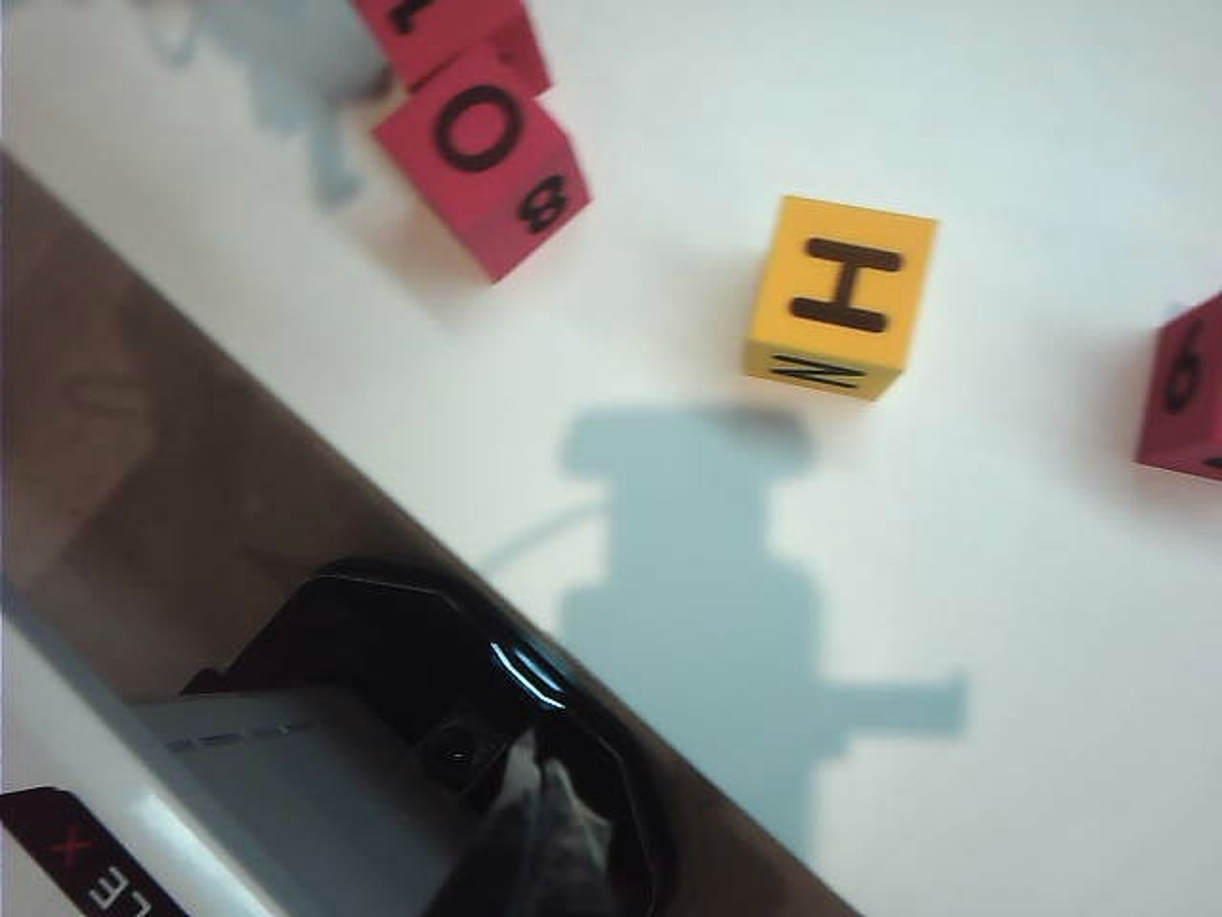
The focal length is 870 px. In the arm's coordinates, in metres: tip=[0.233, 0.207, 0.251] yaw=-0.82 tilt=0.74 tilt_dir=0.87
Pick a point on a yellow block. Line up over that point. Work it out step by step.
Yellow block: pixel (841, 295)
Spot straight below the gripper: (666, 672)
Gap right in the picture ≈ 0.057 m
Gap up in the picture ≈ 0.119 m
Picture right, in the arm's axes = (cos(yaw), sin(yaw)) = (cos(-0.82), sin(-0.82)) = (0.682, -0.731)
Picture up, in the arm's axes = (-sin(yaw), cos(yaw)) = (0.731, 0.682)
Move = gap right × picture right + gap up × picture up = 0.057 × (0.682, -0.731) + 0.119 × (0.731, 0.682) = (0.126, 0.039) m
New position = tip + move = (0.233, 0.207) + (0.126, 0.039) = (0.359, 0.246) m
Distance to move = √(0.126² + 0.039²) = 0.132 m
Lined up before moving (within 0.02 m)? 0.132 ≥ 0.02, so no
